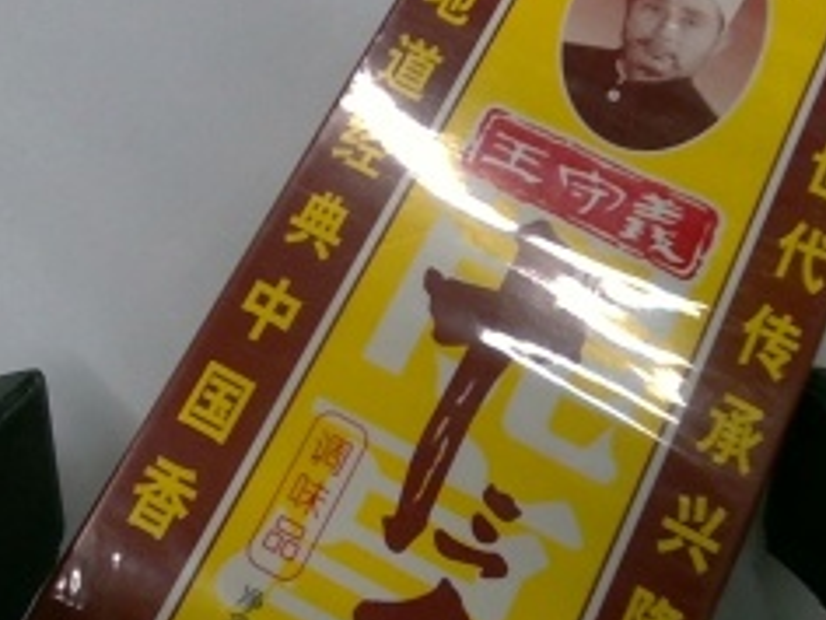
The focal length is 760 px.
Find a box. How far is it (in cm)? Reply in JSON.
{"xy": [397, 562], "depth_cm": 7.3}
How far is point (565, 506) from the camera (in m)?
0.075
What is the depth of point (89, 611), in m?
0.072
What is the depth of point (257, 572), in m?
0.073
